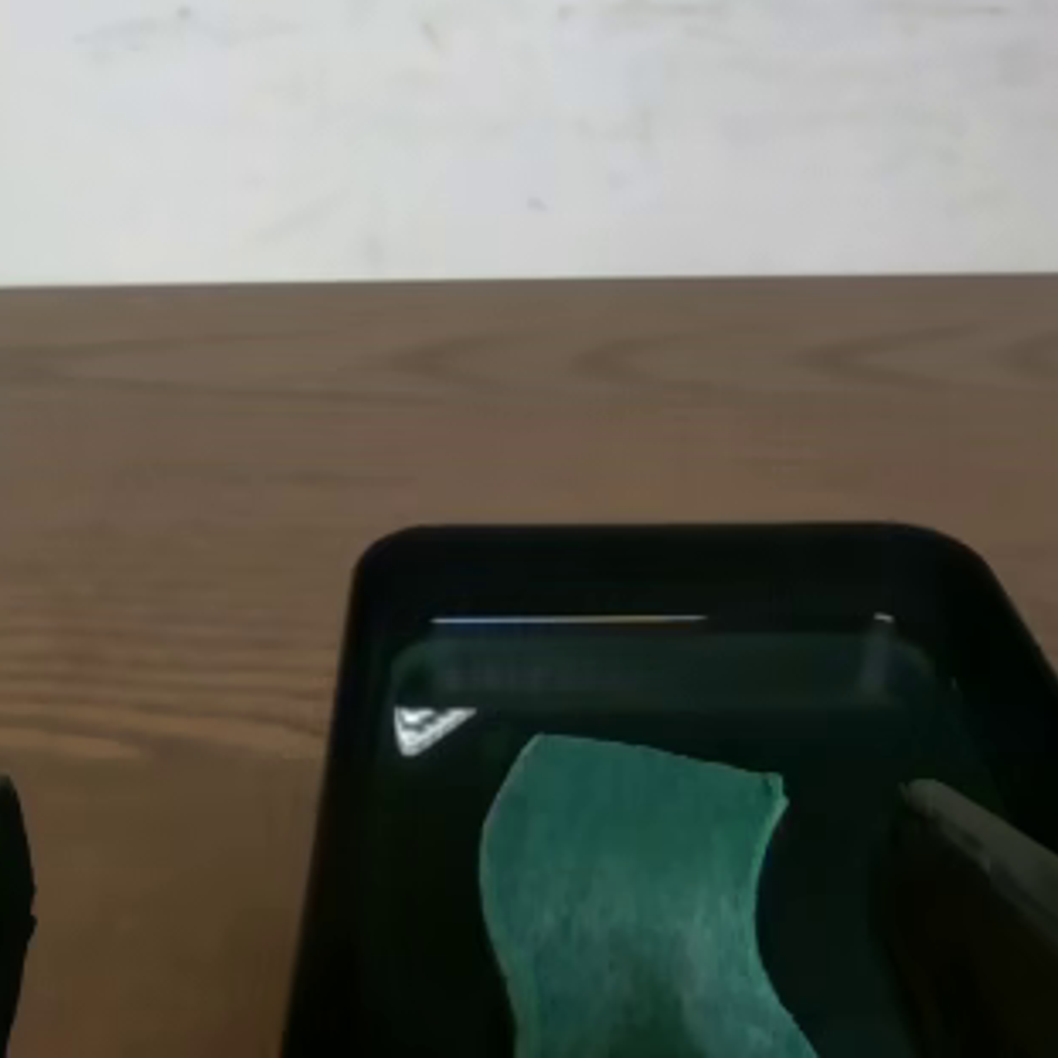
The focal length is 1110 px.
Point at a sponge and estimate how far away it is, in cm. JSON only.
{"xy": [634, 906], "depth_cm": 24.2}
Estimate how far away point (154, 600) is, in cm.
38.6
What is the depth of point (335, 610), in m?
0.378
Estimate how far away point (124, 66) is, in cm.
56.3
